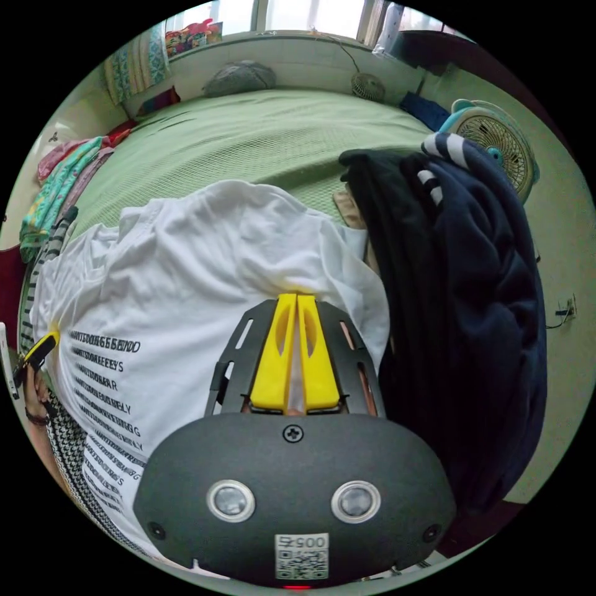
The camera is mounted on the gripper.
pixel column 195, row 380 range from camera - 0.125 meters
pixel column 287, row 254 range from camera - 0.147 meters
pixel column 336, row 236 range from camera - 0.140 meters
pixel column 226, row 280 range from camera - 0.149 meters
pixel column 391, row 339 range from camera - 0.127 meters
